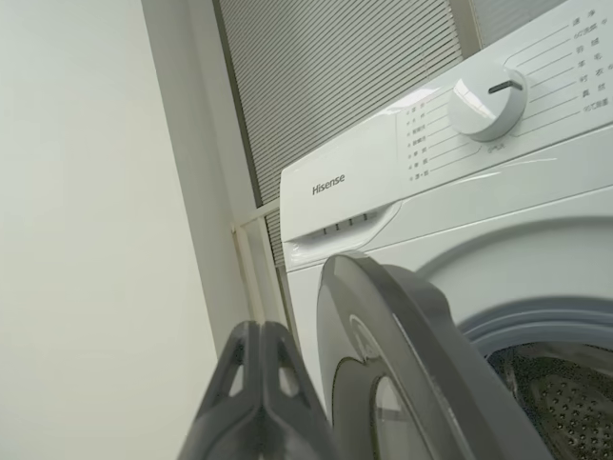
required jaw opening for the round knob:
2.0 inches
